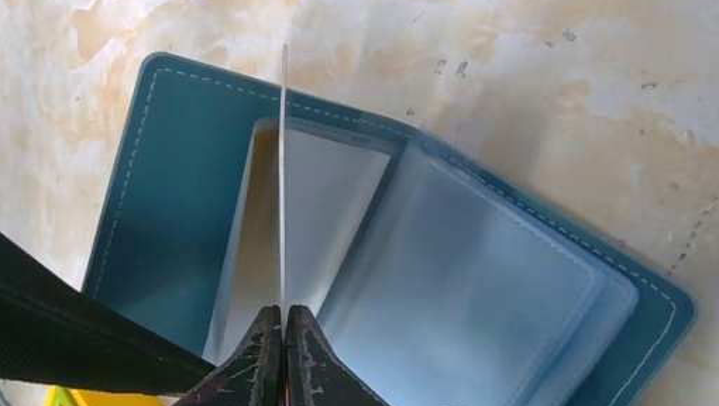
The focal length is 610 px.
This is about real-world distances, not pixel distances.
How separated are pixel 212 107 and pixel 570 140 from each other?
0.09 metres

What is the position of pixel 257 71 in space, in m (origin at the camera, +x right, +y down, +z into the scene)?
(-0.037, -0.047, 0.220)

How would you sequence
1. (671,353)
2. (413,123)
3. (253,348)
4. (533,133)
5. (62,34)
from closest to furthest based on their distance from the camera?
(253,348)
(671,353)
(533,133)
(413,123)
(62,34)

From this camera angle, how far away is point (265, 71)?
8.56 inches

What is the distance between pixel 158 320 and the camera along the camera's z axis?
16.8cm

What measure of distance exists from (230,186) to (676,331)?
0.11 metres

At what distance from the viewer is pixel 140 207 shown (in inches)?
6.12

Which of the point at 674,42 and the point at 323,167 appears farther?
the point at 323,167

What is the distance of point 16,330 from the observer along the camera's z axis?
0.12 metres

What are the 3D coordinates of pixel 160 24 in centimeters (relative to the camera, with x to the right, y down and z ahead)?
(-8.6, -7.6, 25.8)

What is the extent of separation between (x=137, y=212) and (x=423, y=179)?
0.259 feet

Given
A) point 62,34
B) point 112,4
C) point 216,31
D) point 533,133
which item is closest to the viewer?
point 533,133

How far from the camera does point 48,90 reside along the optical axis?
1.071 feet

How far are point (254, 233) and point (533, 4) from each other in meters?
0.09

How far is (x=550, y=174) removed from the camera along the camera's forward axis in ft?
0.51

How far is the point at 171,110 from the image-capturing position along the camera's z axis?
0.494ft

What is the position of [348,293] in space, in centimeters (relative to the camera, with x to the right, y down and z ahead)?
(-0.4, 2.9, 19.2)

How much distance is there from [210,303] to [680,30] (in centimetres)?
13.3

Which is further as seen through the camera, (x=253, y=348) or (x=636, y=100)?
(x=636, y=100)

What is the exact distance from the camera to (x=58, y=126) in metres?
0.32

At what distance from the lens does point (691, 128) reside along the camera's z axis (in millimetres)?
136

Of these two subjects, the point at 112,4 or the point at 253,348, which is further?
the point at 112,4

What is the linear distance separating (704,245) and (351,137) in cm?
8.7
